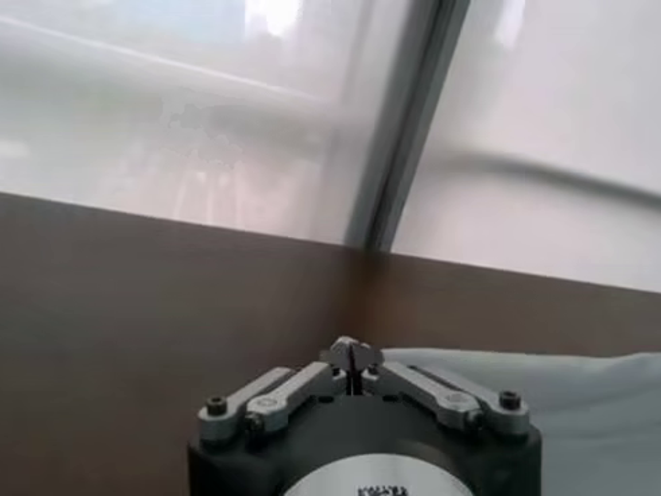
Looking at this photo, what's the depth of the spot at <299, 229>? I need it in centimetres.
Roughly 81.2 cm.

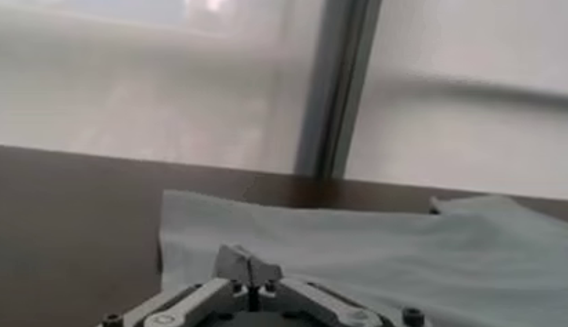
Looking at this photo, what's the depth of the spot at <50, 115>? I need it in centimetres.
Roughly 69.2 cm.

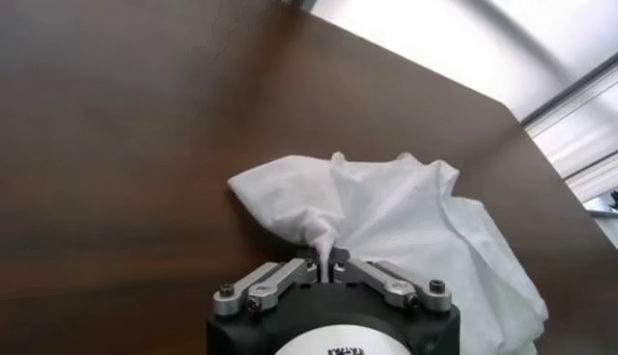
Looking at this photo, what's the depth of the spot at <168, 232>? I need it in centimetres.
Roughly 22.5 cm.

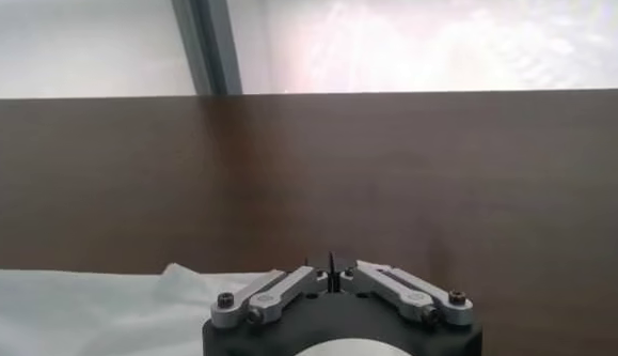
Looking at this photo, what's the depth of the spot at <354, 202>? I need it in centimetres.
Roughly 33.6 cm.

